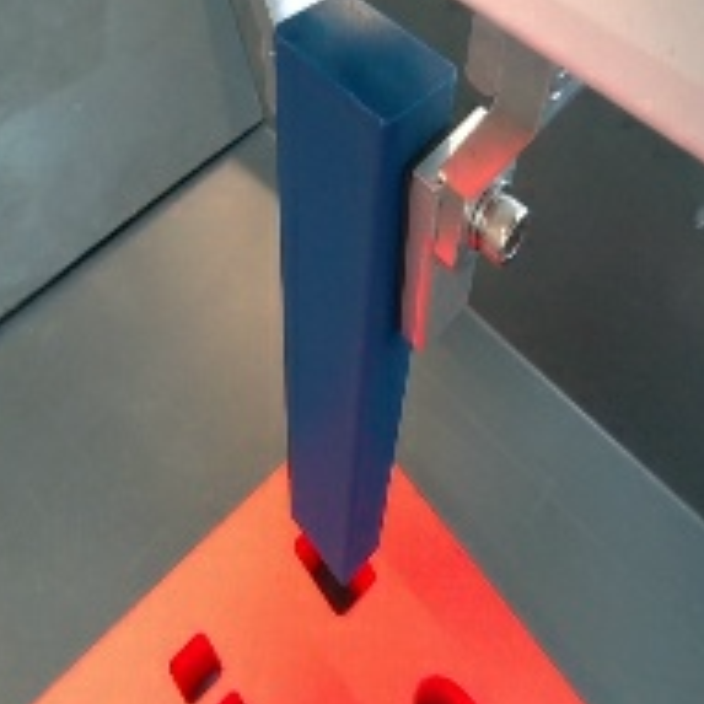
> the depth at the spot at column 477, row 230 in mm?
111
> Camera-to-spot at column 352, row 451 range in mm?
165
> Which one's nearer, the spot at column 289, row 156 or the spot at column 149, row 584?
spot at column 289, row 156
> What's farther from the viewpoint: the spot at column 112, row 175 or the spot at column 370, row 632?
spot at column 112, row 175
> How far does the spot at column 152, row 293 lie from the point of view of this shot in mm?
403
> Any idea how far the spot at column 149, row 584 is from the spot at column 477, row 230 in mm?
267
